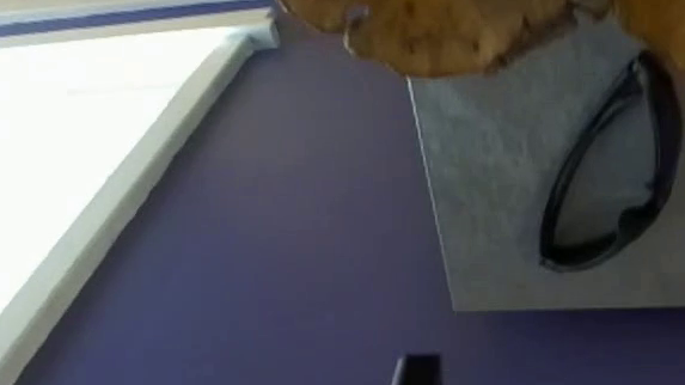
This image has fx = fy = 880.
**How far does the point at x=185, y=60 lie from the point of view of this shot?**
120.2 cm.

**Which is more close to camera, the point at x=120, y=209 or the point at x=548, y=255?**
The point at x=548, y=255.

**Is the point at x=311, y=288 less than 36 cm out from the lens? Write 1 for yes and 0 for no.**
0

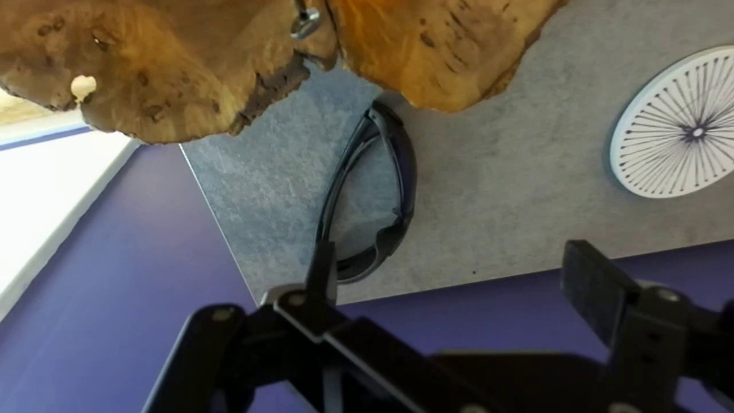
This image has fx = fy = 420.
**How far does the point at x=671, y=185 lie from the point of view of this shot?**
29.3 cm.

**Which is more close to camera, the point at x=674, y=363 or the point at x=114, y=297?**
The point at x=674, y=363.

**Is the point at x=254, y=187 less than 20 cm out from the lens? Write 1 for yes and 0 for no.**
0

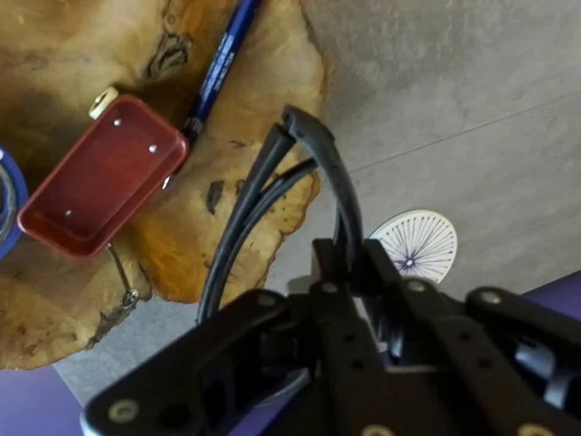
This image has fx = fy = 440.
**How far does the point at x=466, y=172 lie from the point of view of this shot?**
40.1 cm.

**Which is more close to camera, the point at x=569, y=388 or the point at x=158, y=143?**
The point at x=569, y=388.

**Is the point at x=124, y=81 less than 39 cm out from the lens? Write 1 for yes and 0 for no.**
1

